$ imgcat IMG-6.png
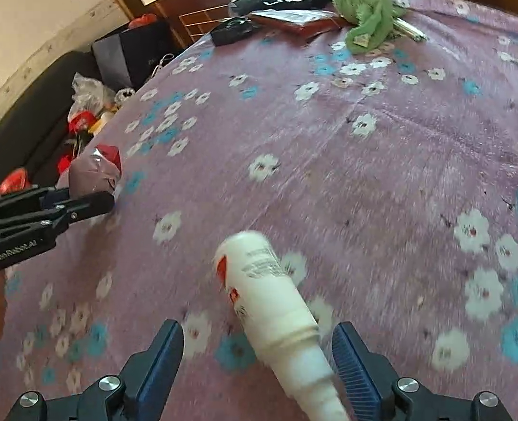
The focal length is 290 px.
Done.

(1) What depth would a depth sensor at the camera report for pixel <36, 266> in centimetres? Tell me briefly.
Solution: About 25.6 centimeters.
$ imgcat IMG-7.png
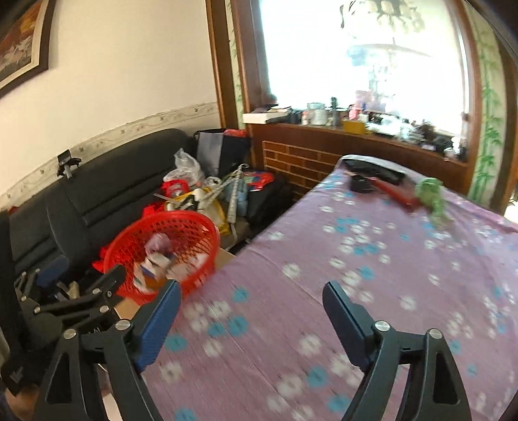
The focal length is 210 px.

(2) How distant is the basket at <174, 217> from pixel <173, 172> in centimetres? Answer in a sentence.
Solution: It comes to 73.5 centimeters.
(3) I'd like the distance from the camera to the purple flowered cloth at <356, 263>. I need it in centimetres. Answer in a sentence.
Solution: It's about 28.8 centimeters away.
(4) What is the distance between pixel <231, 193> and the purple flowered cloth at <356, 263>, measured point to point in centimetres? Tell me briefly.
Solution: roughly 81.2 centimeters
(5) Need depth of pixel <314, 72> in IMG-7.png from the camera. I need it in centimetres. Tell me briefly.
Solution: Looks like 95.3 centimeters.
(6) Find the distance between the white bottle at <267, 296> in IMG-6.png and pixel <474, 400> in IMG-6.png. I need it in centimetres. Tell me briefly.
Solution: Roughly 8.8 centimeters.
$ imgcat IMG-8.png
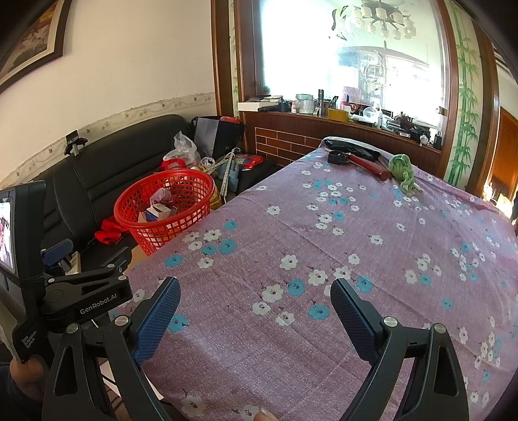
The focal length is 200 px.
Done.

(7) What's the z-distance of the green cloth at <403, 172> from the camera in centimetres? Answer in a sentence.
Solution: I'd estimate 43.3 centimeters.
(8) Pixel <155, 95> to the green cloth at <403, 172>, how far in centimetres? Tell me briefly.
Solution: Looks like 155.2 centimeters.
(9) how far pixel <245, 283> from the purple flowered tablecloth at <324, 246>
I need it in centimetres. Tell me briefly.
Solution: Around 12.6 centimeters, point to point.
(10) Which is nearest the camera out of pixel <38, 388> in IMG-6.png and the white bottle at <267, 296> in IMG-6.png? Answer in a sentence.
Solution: Pretty sure it's the white bottle at <267, 296> in IMG-6.png.
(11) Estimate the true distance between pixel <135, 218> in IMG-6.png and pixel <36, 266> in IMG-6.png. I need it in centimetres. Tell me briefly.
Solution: Somewhere around 15.8 centimeters.
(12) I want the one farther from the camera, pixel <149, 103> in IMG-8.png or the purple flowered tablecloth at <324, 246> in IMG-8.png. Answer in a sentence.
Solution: Pixel <149, 103> in IMG-8.png is the farther one.
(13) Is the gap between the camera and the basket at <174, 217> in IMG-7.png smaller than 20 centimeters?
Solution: no
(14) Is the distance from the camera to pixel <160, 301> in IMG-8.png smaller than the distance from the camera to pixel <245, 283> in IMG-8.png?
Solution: yes
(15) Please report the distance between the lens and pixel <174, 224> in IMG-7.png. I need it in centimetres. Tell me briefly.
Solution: Around 38.9 centimeters.
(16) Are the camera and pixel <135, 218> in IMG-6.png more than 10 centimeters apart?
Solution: yes
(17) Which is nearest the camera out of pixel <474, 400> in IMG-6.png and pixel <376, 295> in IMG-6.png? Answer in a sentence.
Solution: It's pixel <474, 400> in IMG-6.png.
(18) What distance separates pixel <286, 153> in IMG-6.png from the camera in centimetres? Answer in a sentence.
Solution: I'd estimate 20.8 centimeters.
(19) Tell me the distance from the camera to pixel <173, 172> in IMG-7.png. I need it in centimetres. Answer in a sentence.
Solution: The camera is 102.5 centimeters from pixel <173, 172> in IMG-7.png.
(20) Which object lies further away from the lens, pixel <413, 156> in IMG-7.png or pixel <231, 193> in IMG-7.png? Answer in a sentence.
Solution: Pixel <231, 193> in IMG-7.png is more distant.
